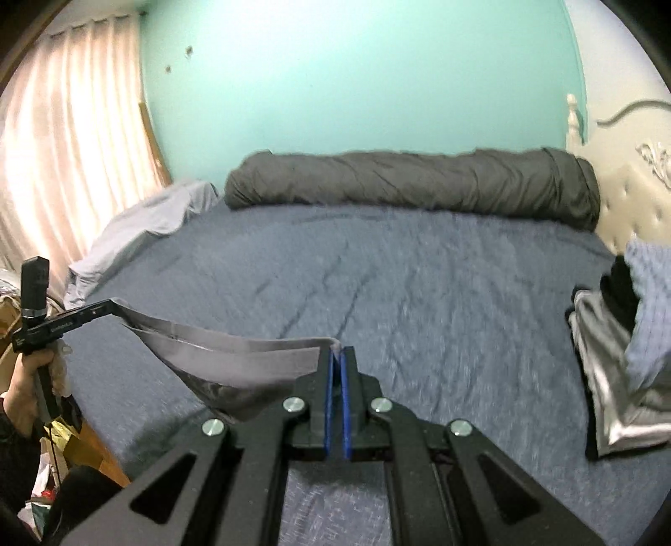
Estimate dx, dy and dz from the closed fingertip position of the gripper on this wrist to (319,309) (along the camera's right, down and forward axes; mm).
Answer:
(-38, 7, 431)

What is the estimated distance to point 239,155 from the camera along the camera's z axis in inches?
51.20

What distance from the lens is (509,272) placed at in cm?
55.1

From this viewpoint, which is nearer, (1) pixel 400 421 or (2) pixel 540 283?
(1) pixel 400 421

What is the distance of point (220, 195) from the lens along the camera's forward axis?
4.794ft

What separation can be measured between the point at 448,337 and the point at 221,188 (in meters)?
1.59

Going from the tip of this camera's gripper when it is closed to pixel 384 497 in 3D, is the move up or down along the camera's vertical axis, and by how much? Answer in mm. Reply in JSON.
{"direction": "down", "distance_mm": 226}

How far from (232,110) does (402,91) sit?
3.039ft

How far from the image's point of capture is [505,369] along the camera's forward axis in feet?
1.18

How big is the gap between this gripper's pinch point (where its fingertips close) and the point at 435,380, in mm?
315

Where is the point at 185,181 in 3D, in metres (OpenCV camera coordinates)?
(-1.030, -0.734, 1.446)

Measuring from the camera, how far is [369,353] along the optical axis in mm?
449

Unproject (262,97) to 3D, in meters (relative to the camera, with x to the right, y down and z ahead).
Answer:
(-0.389, -1.001, 1.047)

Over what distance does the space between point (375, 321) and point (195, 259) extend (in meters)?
0.69

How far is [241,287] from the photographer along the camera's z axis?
66.4cm

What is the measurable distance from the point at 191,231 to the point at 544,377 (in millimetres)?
1342

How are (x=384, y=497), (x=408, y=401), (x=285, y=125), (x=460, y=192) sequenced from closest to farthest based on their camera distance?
(x=384, y=497) < (x=408, y=401) < (x=460, y=192) < (x=285, y=125)

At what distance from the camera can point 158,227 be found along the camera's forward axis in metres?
1.05

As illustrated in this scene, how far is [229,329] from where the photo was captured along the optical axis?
1.790 ft

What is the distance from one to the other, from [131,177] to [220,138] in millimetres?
758

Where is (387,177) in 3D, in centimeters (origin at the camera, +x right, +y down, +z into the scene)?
(19.3, -42.5, 90.8)

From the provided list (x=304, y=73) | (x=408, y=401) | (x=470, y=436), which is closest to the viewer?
(x=470, y=436)

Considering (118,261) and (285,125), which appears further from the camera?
(285,125)

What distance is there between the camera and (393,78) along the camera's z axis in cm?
82.5

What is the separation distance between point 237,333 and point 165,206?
1181 millimetres

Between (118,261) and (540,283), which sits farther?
(118,261)

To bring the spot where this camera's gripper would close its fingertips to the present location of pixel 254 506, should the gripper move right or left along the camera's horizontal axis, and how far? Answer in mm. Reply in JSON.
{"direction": "left", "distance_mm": 20}
